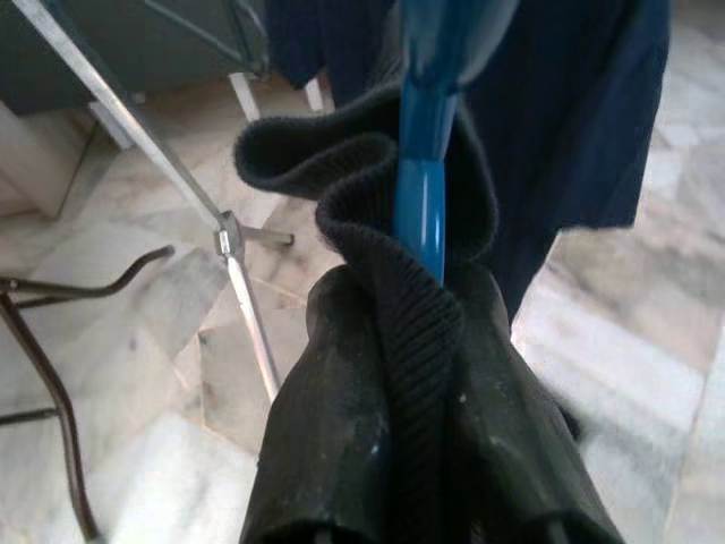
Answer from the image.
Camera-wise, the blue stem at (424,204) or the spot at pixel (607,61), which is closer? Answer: blue stem at (424,204)
